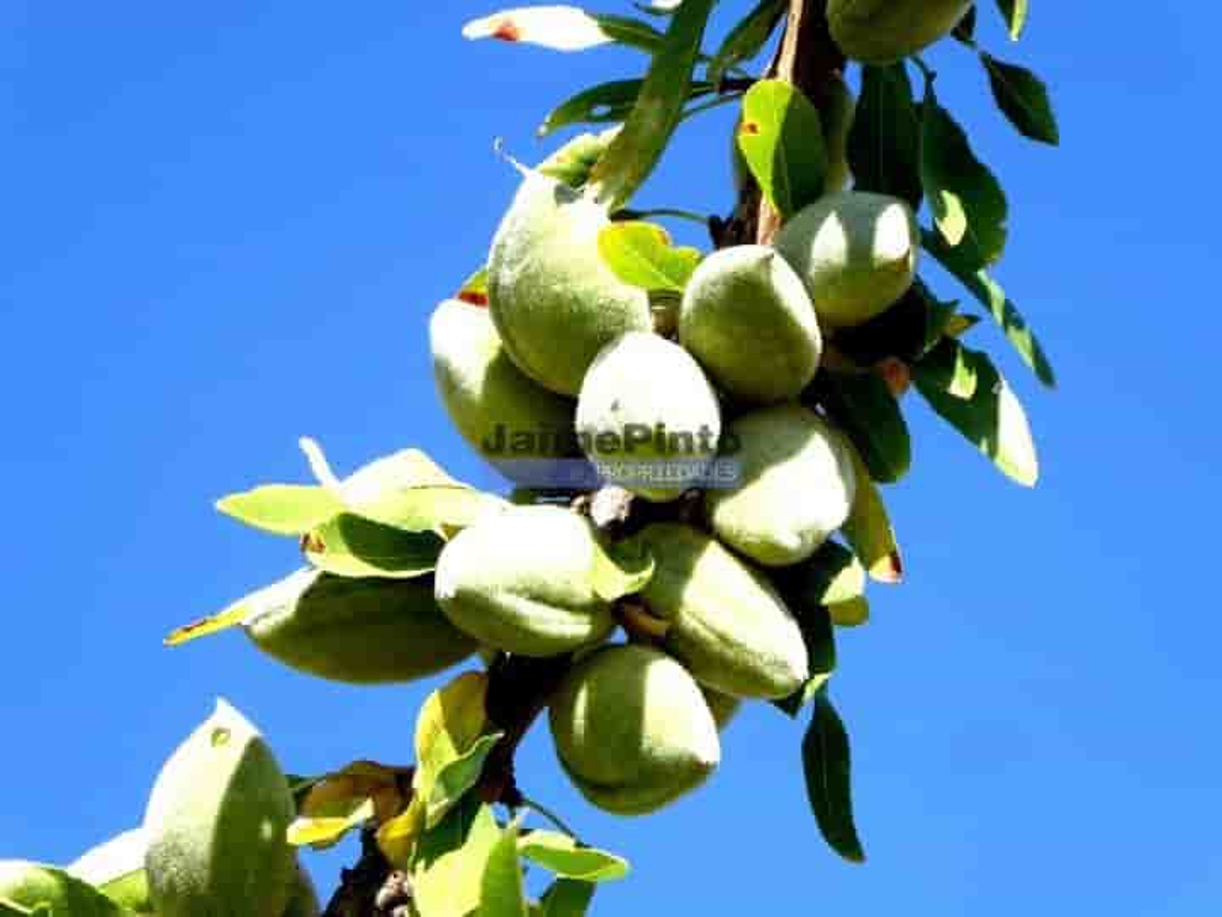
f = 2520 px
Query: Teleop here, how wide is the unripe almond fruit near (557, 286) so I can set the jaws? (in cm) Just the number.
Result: 2.7
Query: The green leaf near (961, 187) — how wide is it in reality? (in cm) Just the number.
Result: 1.4
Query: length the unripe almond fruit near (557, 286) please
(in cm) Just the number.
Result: 3.9
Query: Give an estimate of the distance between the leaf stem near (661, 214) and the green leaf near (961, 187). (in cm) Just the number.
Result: 6.0
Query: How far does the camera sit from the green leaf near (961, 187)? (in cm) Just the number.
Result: 49.9
